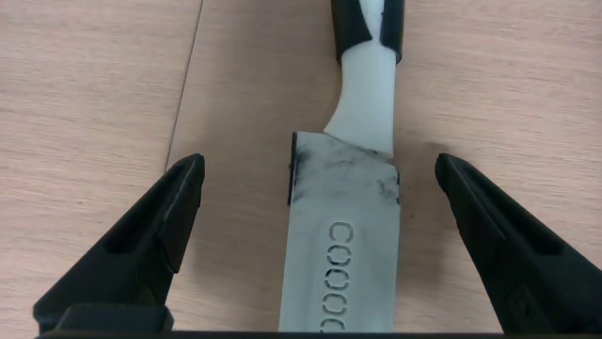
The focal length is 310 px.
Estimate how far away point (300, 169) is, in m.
0.12
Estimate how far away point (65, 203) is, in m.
0.14
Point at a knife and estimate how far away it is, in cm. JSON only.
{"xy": [343, 192], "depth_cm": 12.0}
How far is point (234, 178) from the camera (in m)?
0.14
